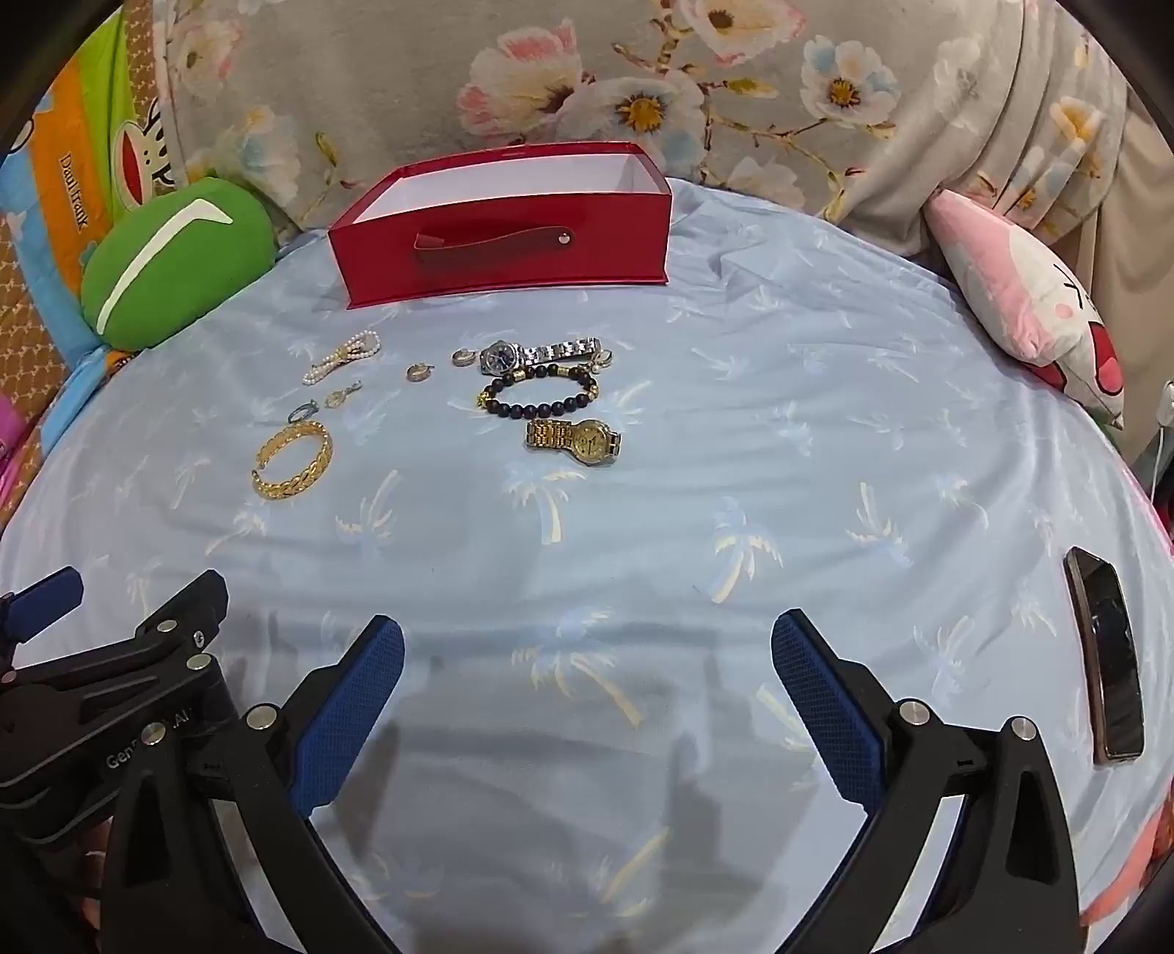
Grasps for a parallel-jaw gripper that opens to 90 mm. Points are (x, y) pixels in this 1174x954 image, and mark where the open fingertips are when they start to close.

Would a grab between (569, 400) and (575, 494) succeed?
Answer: No

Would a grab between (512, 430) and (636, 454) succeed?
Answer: Yes

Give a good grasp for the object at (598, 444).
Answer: [[508, 428], [641, 458]]

